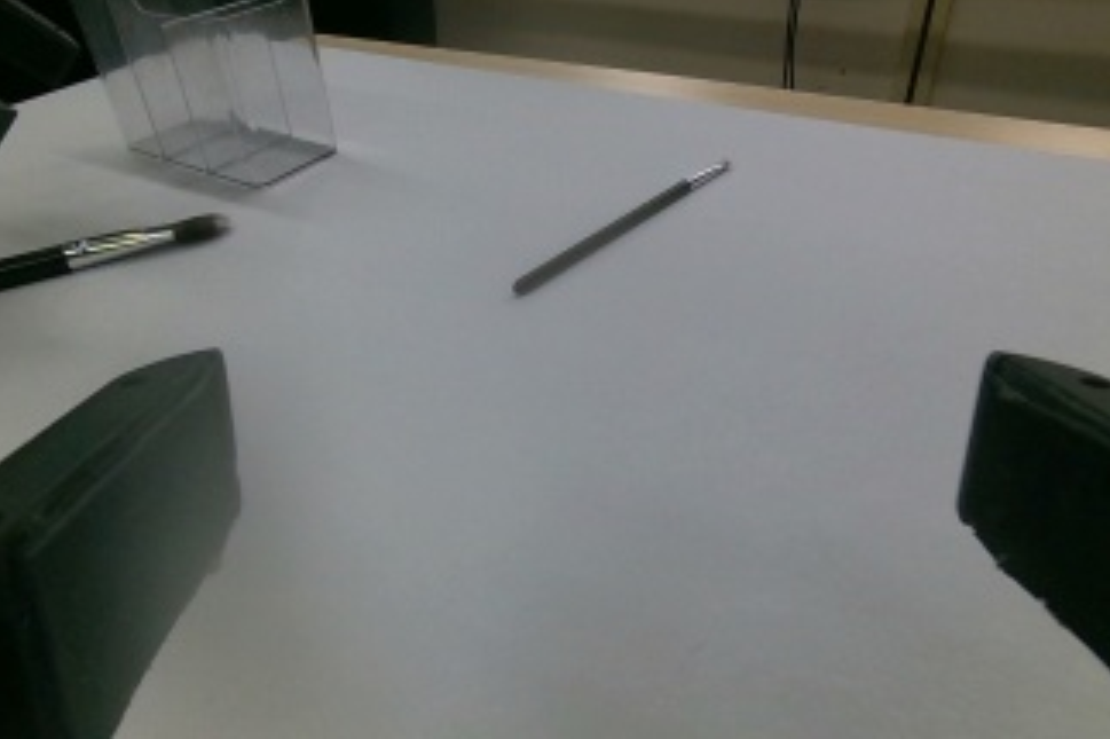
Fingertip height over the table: 3.5 inches
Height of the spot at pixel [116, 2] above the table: 3.5 inches
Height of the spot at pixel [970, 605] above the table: 0.0 inches
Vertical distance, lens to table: 6.3 inches
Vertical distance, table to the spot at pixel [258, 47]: 2.6 inches
